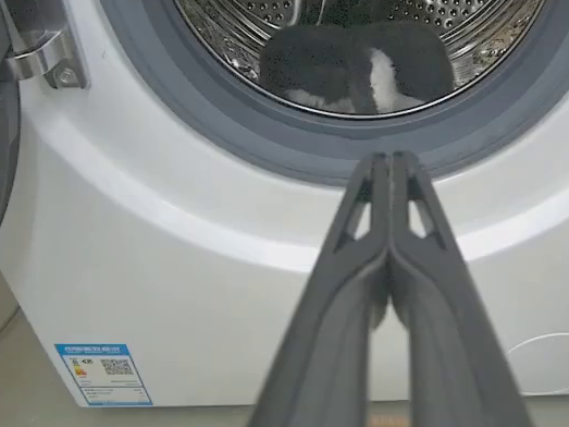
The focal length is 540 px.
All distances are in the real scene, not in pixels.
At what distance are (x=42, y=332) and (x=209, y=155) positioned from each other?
0.262 m

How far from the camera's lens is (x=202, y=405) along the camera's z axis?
0.665 meters

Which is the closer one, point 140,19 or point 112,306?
point 140,19

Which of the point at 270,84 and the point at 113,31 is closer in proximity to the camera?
the point at 113,31

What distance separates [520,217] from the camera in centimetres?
42.3

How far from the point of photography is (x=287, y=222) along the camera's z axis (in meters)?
0.466

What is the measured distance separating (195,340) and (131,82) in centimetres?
26.3

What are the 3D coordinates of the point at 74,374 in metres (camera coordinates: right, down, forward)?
(-0.205, 0.157, 0.608)

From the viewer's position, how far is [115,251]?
47.9 centimetres

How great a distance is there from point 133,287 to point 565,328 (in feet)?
1.315

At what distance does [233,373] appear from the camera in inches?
23.06

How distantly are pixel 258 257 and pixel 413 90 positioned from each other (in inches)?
8.03

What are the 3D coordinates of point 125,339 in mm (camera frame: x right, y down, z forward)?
(-145, 116, 559)

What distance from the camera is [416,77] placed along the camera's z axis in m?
0.483

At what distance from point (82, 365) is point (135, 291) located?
135 millimetres

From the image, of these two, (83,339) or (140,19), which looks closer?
(140,19)

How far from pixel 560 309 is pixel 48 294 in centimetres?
46.1

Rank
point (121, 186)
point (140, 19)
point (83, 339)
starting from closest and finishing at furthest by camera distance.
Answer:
point (140, 19) → point (121, 186) → point (83, 339)

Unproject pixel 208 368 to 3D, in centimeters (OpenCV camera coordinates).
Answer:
(-7.2, 15.3, 58.3)

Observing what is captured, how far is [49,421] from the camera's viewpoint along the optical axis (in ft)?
2.249

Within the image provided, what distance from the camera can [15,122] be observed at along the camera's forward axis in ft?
1.241

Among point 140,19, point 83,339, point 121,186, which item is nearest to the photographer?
point 140,19

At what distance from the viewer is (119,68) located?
388 mm
